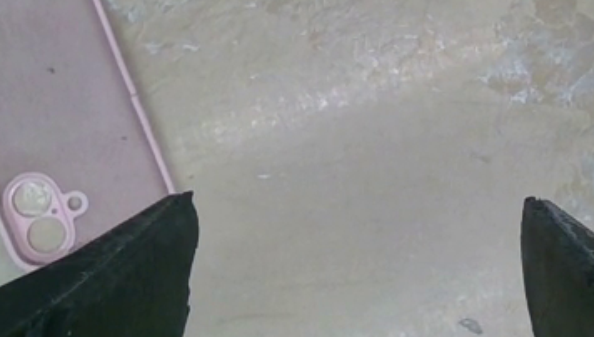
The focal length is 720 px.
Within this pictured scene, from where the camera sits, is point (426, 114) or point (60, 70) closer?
point (60, 70)

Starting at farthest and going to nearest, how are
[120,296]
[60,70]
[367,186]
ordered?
[367,186] > [60,70] > [120,296]

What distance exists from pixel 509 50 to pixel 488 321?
0.151 meters

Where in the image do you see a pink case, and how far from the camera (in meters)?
[37,89], 0.352 meters

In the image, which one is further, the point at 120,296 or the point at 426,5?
the point at 426,5

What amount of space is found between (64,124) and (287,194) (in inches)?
4.38

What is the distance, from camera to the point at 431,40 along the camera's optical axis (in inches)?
15.17

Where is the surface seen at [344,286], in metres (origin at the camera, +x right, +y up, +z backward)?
(0.026, -0.060, -0.376)

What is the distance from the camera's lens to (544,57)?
39.8 centimetres

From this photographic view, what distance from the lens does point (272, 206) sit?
0.370 metres

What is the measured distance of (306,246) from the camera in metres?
0.373

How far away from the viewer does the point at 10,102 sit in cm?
35.0

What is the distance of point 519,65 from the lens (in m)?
0.395

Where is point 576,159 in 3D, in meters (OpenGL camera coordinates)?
(0.163, 0.005, -0.401)

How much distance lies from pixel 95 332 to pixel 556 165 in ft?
1.124

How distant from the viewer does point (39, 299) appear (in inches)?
3.88

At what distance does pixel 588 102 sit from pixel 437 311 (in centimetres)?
14.9

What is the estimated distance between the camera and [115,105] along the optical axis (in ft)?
1.173
